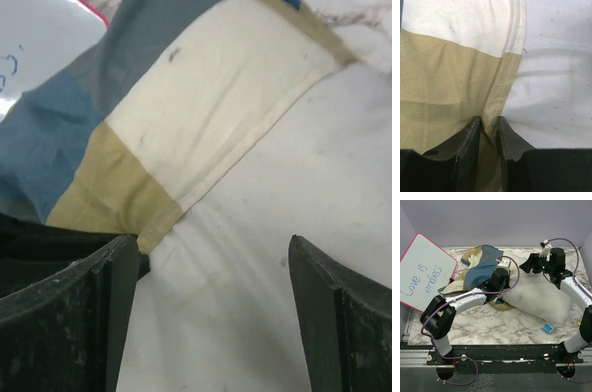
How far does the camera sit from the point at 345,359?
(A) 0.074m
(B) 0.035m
(A)
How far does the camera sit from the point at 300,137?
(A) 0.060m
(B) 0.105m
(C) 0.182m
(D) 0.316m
(C)
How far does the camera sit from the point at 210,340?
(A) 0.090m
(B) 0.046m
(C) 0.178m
(C)
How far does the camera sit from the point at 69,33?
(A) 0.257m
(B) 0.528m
(B)
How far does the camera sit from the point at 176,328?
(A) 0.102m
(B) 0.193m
(B)
